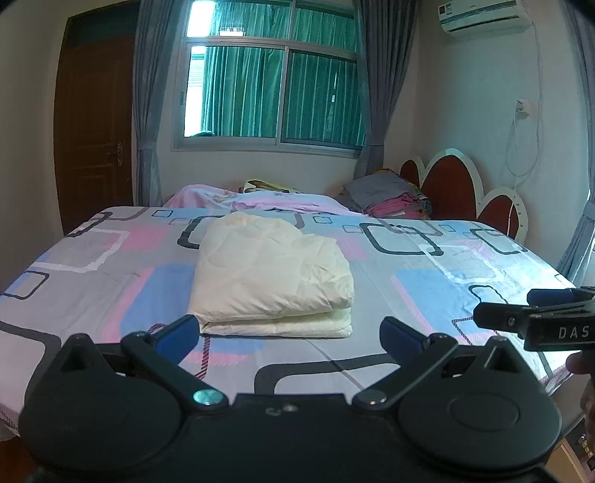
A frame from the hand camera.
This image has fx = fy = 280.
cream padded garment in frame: 1
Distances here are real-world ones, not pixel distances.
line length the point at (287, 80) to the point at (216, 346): 234 cm
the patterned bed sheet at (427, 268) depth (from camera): 69 cm
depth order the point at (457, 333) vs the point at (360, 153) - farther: the point at (360, 153)
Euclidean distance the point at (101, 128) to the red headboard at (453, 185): 282 cm
